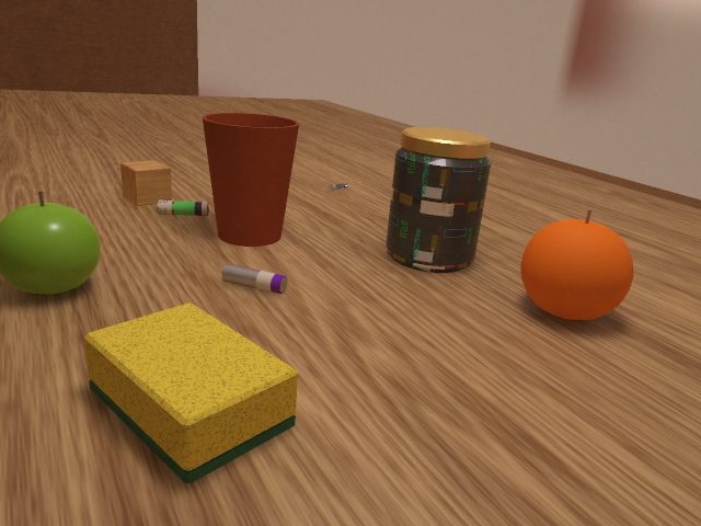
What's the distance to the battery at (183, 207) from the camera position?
Approximately 58.5 centimeters.
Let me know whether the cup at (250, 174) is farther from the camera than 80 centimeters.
No.
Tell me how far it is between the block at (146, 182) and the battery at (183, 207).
Approximately 5.8 centimeters.
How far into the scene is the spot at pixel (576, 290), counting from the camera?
Approximately 39.3 centimeters.
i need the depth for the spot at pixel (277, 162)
Approximately 49.6 centimeters.
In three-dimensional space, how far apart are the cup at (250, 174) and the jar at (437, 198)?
Approximately 16.3 centimeters.
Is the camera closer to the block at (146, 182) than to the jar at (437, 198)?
No.
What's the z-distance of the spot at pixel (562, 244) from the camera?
Approximately 39.9 centimeters.
